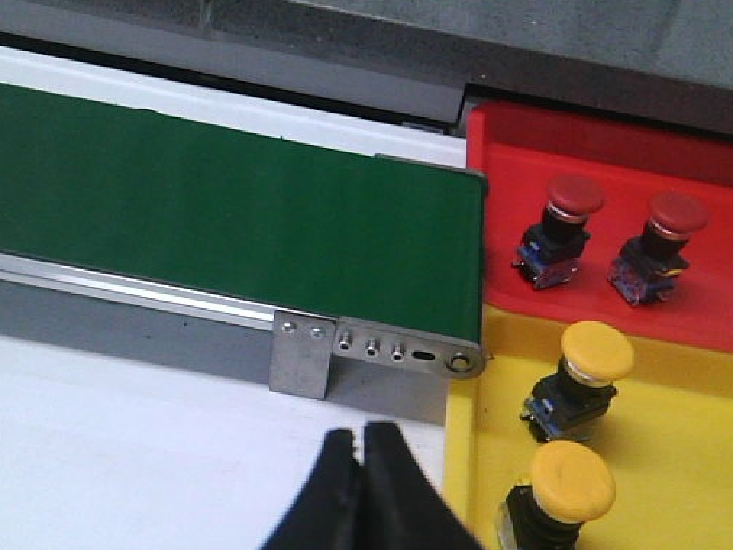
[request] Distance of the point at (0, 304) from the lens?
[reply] 43.7 cm
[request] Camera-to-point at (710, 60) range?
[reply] 60.1 cm
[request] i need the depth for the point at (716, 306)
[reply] 51.7 cm
